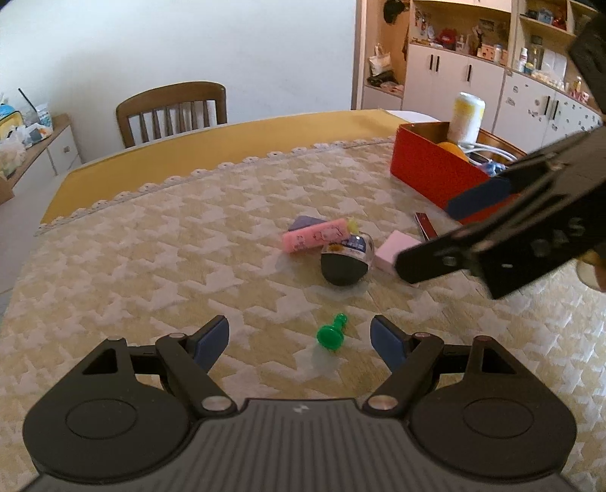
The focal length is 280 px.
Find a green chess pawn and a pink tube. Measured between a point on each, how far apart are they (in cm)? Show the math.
Green chess pawn: pixel (329, 335), depth: about 16.4 cm
Pink tube: pixel (335, 231), depth: about 20.7 cm
Offset in the image plane: about 6.6 cm
Depth offset = 20.7 - 16.4 = 4.3 cm
Straight-line distance = sqrt(offset in the image plane^2 + depth offset^2) = sqrt(6.6^2 + 4.3^2) = 7.9 cm
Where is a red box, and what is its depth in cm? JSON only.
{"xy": [428, 168], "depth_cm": 28.2}
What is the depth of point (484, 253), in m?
0.082
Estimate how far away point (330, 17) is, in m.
0.937
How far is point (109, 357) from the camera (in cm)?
7.7
